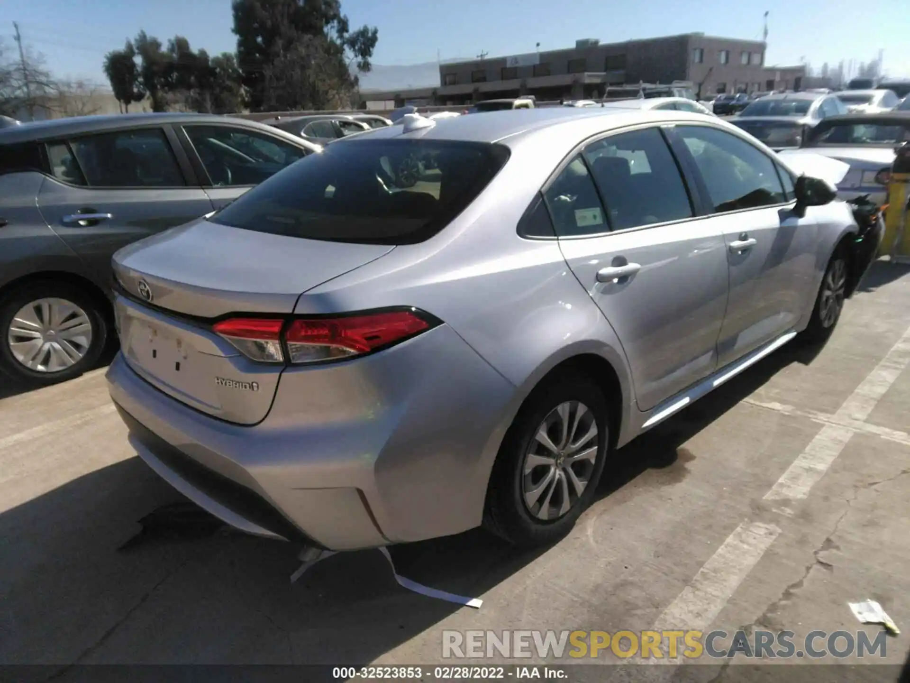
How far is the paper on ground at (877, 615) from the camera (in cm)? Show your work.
Endpoints: (847, 603), (899, 633)
True size ≈ 21.3 cm
Size in pixels = √((899 − 847)² + (633 − 603)²) = 60 px
Focal length ≈ 710 px
Distance from the camera = focal length × true size ÷ size in pixels = 710 × 21.3 ÷ 60 = 252.1 cm
